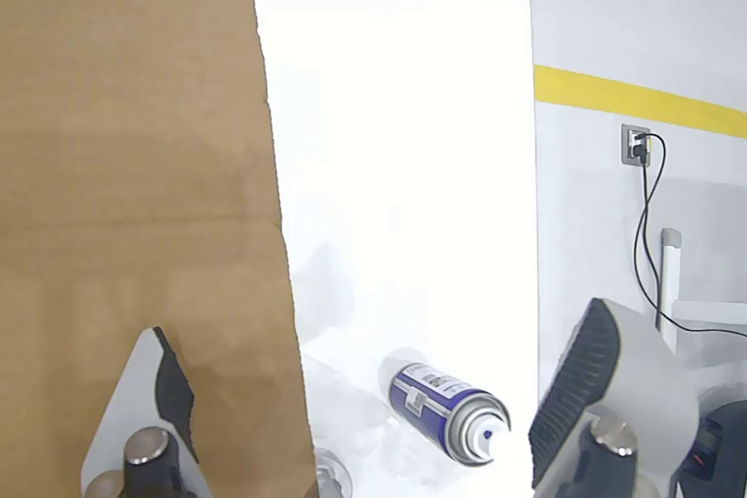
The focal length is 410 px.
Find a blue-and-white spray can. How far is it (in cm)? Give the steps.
Location: (447, 410)
Edges: (425, 437), (469, 383)
Apparent size = √((469 - 425)² + (437 - 383)²) = 70 px
Actual size ≈ 4.3 cm
Distance = focal length × actual size / apparent size = 410 × 4.3 / 70 = 25.2 cm
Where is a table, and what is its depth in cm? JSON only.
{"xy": [402, 94], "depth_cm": 30.1}
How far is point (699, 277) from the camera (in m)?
1.313
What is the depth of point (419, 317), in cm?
31.7
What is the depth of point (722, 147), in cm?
136.2
